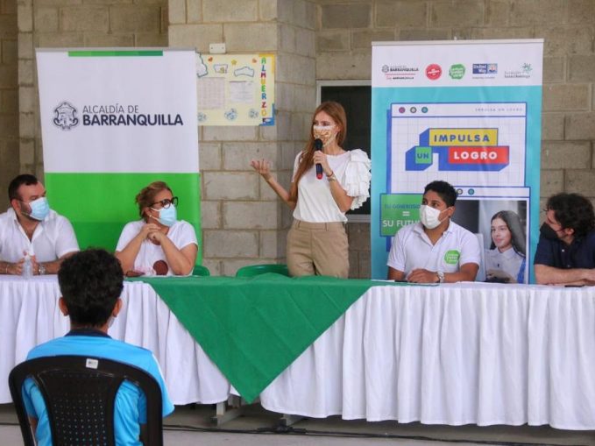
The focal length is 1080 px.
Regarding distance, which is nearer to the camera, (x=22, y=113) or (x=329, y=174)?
(x=329, y=174)

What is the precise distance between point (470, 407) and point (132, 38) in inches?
178

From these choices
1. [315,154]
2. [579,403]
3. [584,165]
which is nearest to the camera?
[579,403]

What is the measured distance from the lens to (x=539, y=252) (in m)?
5.33

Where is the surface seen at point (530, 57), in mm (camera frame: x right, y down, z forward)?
(1349, -958, 6259)

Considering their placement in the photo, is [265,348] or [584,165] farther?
[584,165]

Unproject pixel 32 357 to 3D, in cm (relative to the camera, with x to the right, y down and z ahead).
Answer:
(-70, 35, 283)

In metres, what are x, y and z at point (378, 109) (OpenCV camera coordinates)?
(0.49, -0.68, 6.43)

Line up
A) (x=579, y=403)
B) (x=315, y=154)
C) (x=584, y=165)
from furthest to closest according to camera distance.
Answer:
1. (x=584, y=165)
2. (x=315, y=154)
3. (x=579, y=403)

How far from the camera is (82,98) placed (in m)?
6.40

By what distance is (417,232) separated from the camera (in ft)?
19.3

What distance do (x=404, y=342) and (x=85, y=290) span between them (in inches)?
93.9

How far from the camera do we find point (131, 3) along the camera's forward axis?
27.1 ft

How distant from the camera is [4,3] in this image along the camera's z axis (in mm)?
8767

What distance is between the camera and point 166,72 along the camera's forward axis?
247 inches

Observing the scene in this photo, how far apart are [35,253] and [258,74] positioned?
2.16 metres

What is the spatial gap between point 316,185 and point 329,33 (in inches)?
93.2

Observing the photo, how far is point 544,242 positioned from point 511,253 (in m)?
0.97

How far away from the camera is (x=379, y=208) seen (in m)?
6.46

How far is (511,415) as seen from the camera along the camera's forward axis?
4916 mm

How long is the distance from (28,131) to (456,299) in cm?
459

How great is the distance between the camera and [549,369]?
15.9 ft

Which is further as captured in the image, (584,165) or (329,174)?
(584,165)
